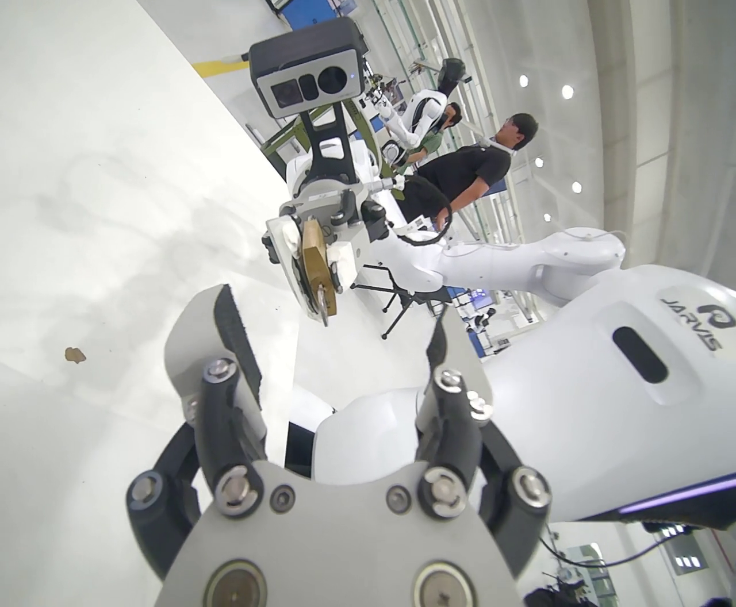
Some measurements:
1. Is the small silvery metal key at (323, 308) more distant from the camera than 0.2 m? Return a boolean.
False
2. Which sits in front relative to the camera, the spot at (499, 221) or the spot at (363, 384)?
spot at (363, 384)
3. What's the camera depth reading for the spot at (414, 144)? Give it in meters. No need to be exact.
2.2
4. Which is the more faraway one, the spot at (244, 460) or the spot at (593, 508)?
spot at (593, 508)
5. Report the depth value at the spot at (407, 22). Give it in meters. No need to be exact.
4.3
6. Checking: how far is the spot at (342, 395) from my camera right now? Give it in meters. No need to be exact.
1.8
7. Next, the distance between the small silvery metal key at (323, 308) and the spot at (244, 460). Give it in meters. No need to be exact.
0.1
